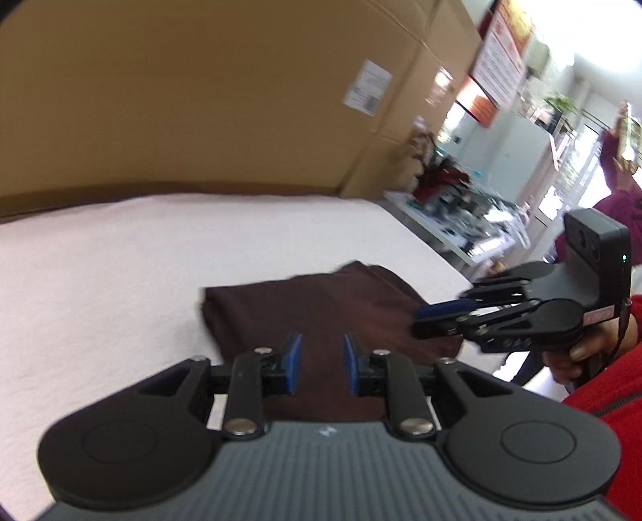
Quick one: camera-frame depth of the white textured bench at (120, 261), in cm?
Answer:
24.5 centimeters.
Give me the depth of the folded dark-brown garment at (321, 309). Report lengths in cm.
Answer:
26.2 centimeters.
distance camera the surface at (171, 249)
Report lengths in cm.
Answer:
28.9 centimeters.
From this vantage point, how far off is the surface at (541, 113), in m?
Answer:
0.969 meters.
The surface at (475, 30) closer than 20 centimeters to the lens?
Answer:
No.
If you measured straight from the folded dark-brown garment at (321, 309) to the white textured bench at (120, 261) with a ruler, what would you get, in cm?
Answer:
20.6 centimeters.
